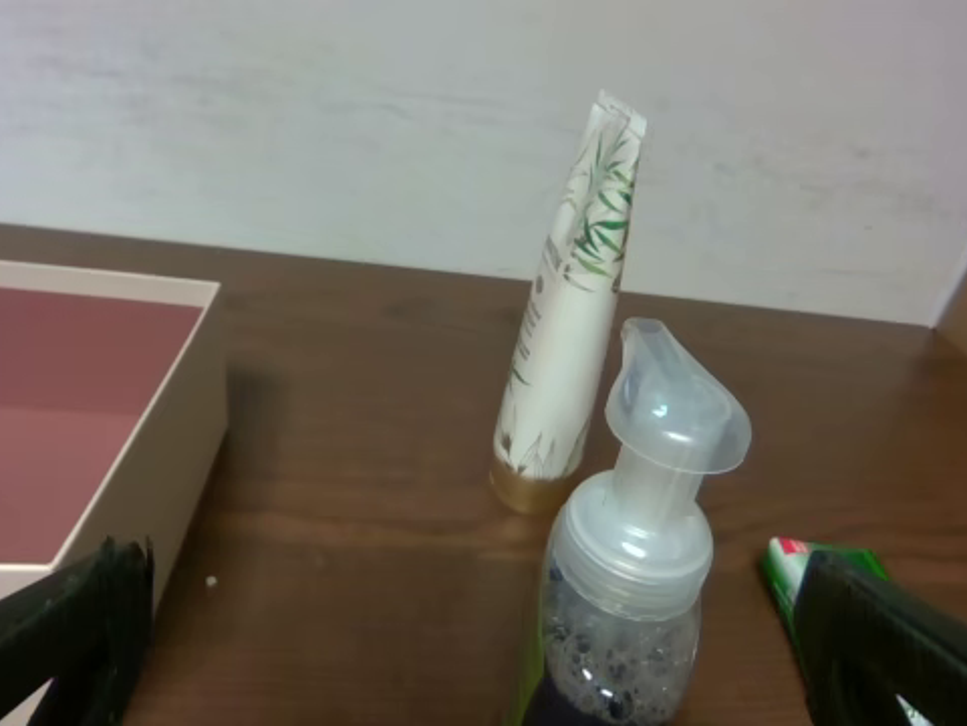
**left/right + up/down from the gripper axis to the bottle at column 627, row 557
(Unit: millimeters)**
39mm right, then 44mm down

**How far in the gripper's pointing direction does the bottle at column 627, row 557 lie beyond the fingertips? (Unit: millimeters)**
around 59mm

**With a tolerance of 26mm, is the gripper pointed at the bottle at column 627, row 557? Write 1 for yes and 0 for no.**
0

